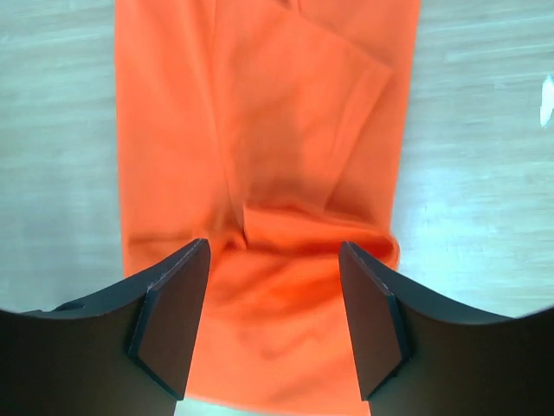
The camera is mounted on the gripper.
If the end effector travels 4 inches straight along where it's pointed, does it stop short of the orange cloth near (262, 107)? Yes
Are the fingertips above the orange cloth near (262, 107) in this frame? No
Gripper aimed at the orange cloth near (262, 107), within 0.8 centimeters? No
